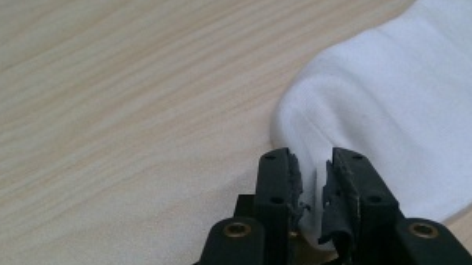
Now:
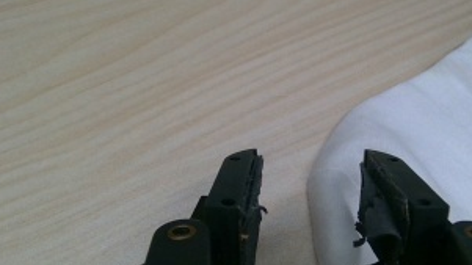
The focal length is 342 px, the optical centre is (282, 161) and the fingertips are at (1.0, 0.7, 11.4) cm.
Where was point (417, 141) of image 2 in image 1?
[380, 85]
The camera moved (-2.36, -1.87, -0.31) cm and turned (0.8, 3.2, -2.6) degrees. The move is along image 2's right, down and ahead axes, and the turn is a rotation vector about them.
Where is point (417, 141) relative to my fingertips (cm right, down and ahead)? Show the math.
In image 1: (380, 85)
Lens distortion: small
Corrected for the turn = (380, 85) rotated by (-0.8, -3.2, 2.6) degrees = (363, 95)
Shift in x = 363 - 417 = -54 px
Pixels from centre = 363 - 282 = 81 px
Depth = (focal length * move right - pixels from centre * move ahead) / shift = (342 * (-2.36) - 81 * (-0.31)) / (-54) = (-807.12 - (-25.11)) / (-54) = -782.01 / (-54) = 14.5 cm
Right of the camera = (x - centre x) * depth / focal length = (417 - 282) * 14.5 / 342 = 5.7 cm
Down from the camera = (y - centre y) * depth / focal length = (141 - 161) * 14.5 / 342 = -0.8 cm
Offset = (right, down, depth) - fingertips = (5.7, -0.8, 14.5) - (1.0, 0.7, 11.4) = (4.7, -1.5, 3.1) cm
Between the fingers? no
